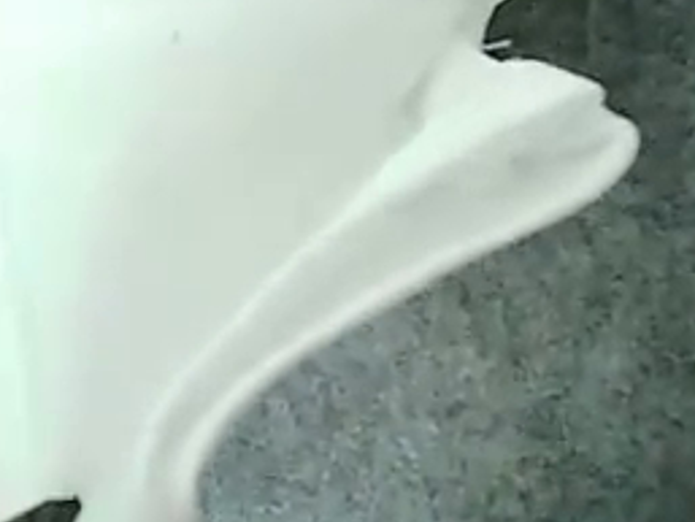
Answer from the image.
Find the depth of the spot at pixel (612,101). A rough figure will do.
Approximately 22 cm.
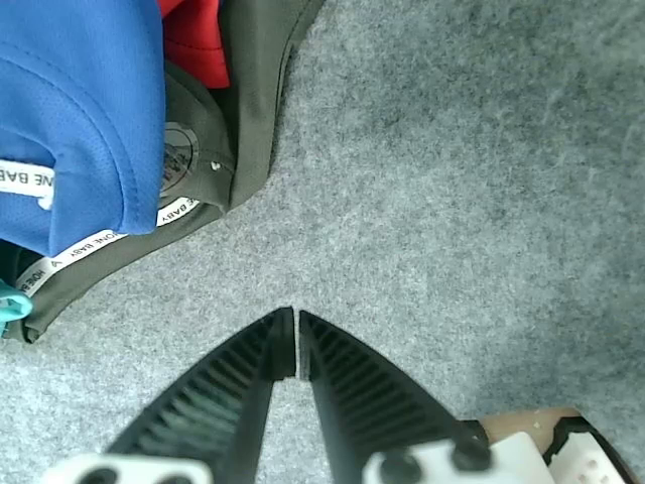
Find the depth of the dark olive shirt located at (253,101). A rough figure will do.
Approximately 19 cm.
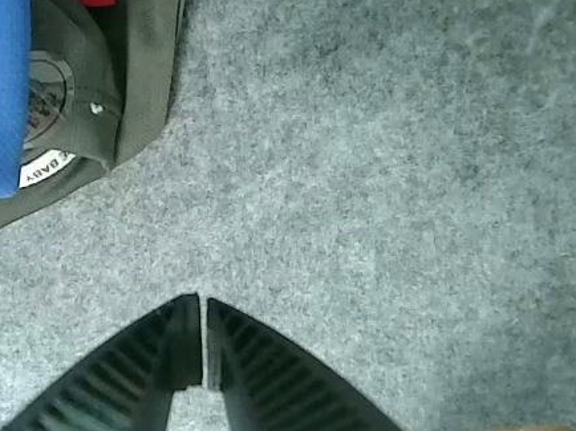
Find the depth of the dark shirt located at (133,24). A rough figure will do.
Approximately 19 cm.
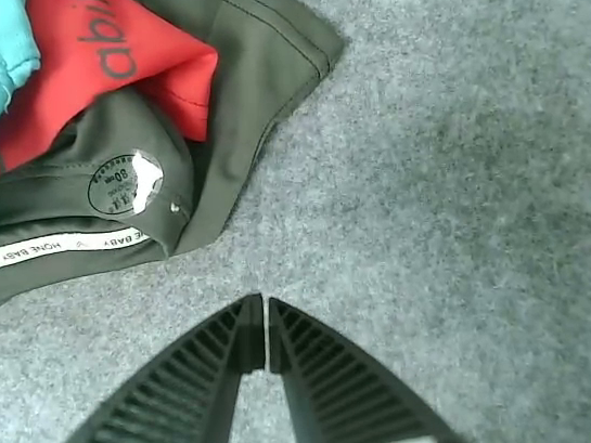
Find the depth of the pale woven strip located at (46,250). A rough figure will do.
Approximately 20 cm.
